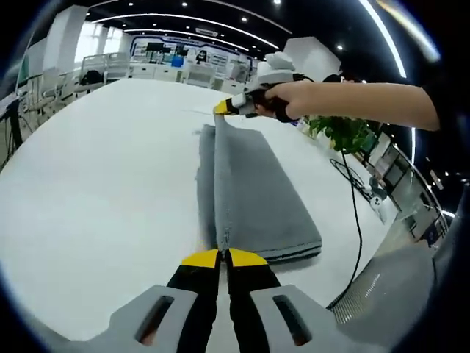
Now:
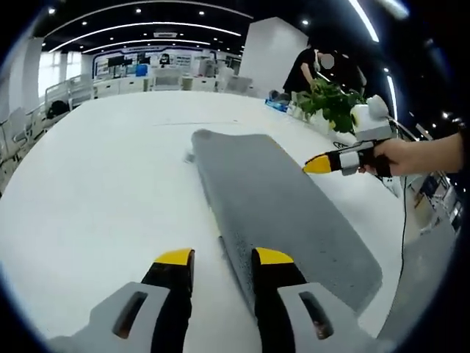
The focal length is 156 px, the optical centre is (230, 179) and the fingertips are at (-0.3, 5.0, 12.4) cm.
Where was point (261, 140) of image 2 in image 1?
[255, 136]
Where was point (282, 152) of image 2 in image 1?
[268, 148]
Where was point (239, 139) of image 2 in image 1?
[239, 132]
